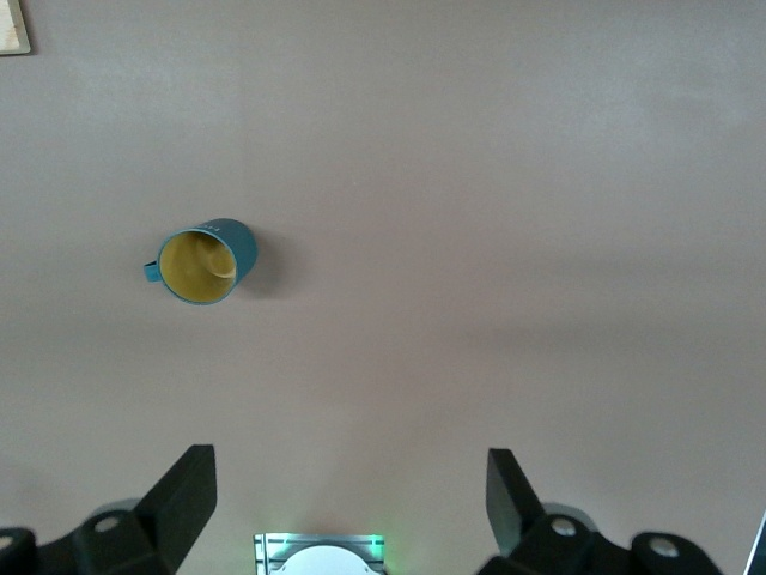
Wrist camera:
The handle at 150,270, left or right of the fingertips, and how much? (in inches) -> left: 9.4 in
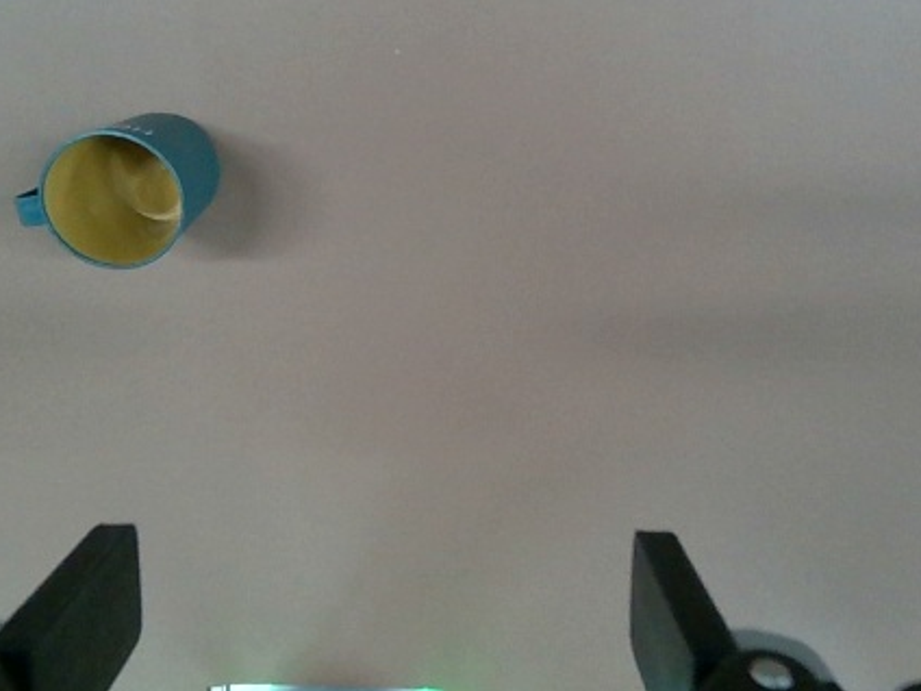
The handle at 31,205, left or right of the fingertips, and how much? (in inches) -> left: 9.1 in
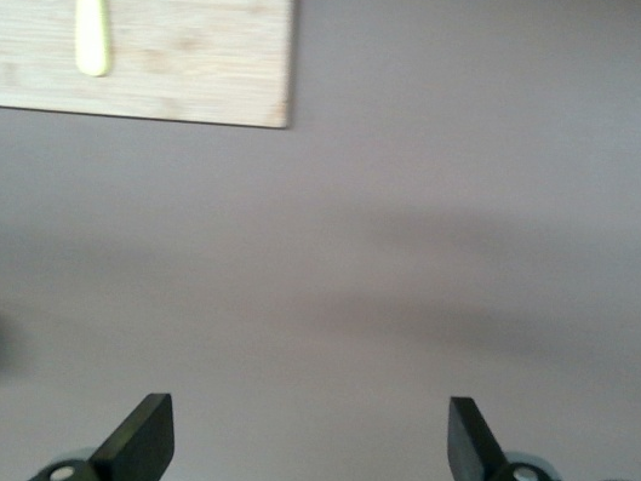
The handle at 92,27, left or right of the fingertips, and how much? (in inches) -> left: 7.7 in
